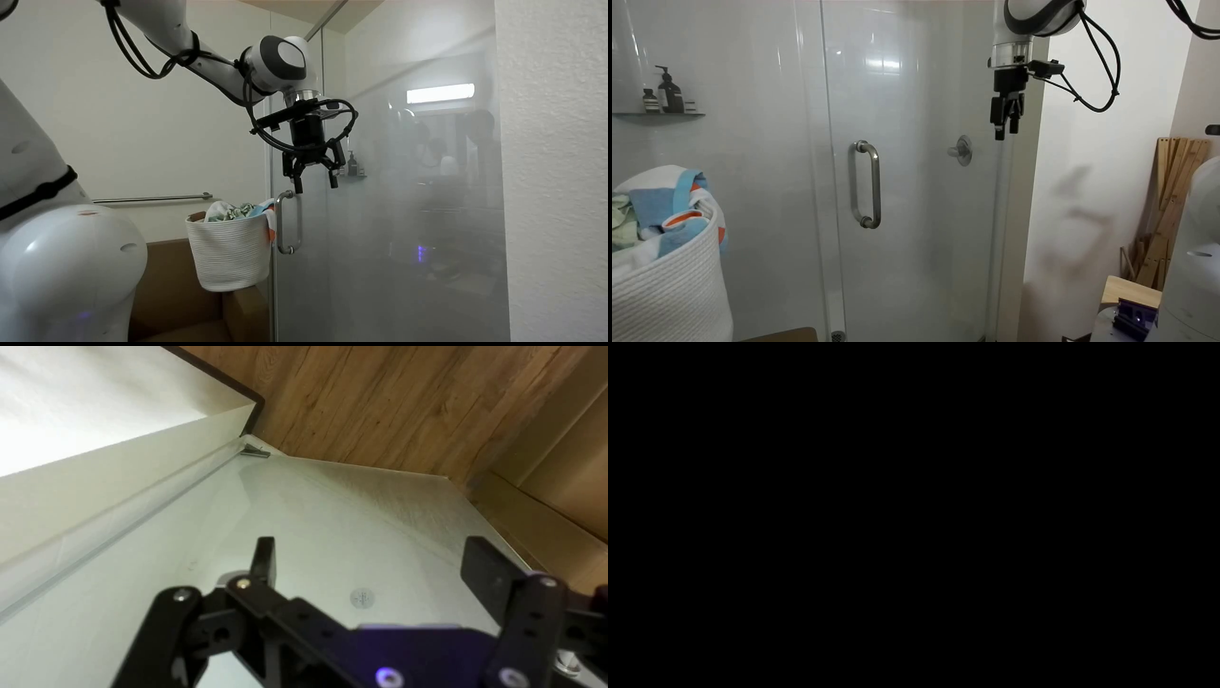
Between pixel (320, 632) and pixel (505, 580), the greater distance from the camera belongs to pixel (505, 580).
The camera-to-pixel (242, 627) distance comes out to 115 mm.
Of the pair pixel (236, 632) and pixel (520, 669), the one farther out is pixel (236, 632).
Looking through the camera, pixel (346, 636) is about 83 mm away.
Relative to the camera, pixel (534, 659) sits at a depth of 75 mm.
